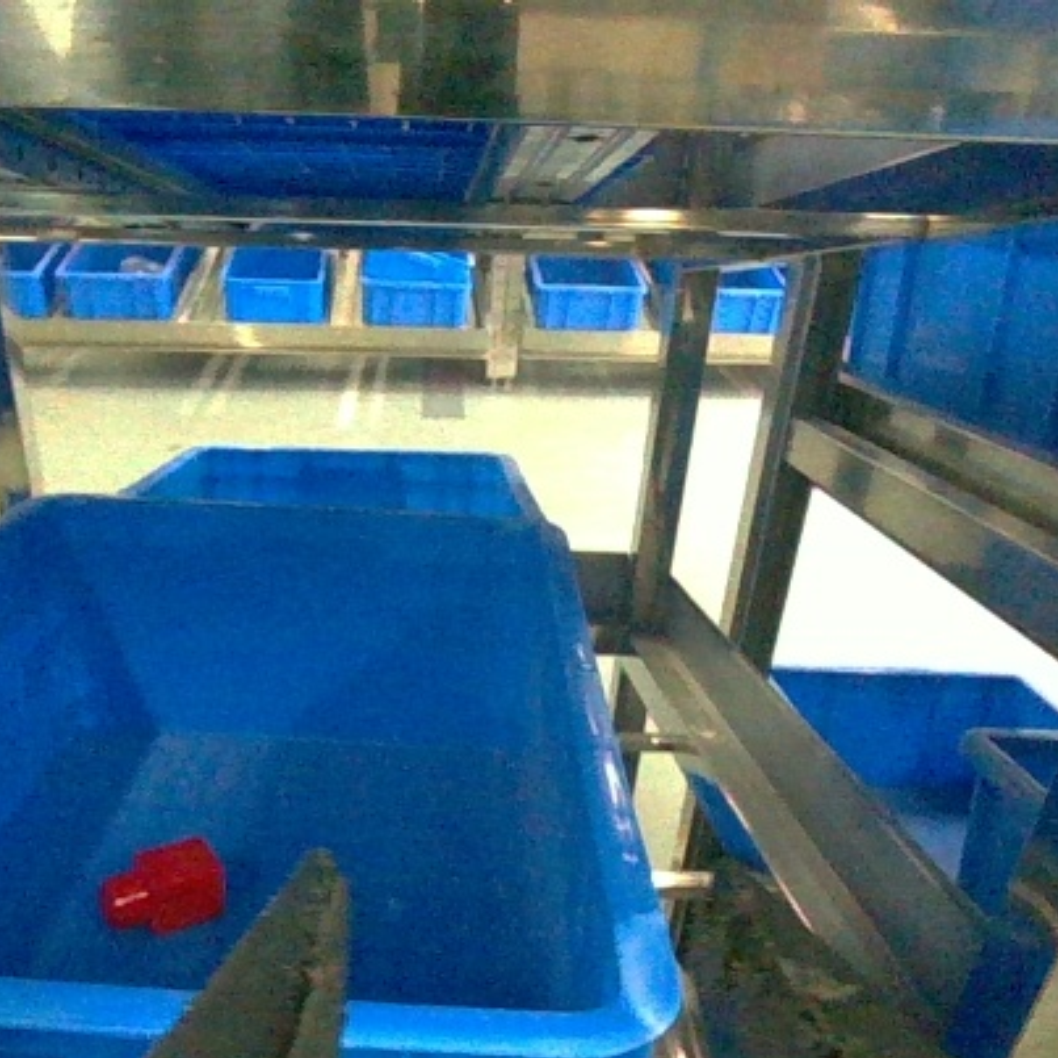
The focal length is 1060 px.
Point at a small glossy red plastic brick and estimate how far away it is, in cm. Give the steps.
Pixel: (171, 891)
Opposite edges: (99, 908), (223, 873)
Apparent size = √((223 - 99)² + (908 - 873)²) = 129 px
Actual size ≈ 6.1 cm
Distance from the camera = focal length × actual size / apparent size = 1060 × 6.1 / 129 = 50.1 cm
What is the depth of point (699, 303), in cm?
95.6
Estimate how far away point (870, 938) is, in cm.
57.9
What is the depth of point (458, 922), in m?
0.545
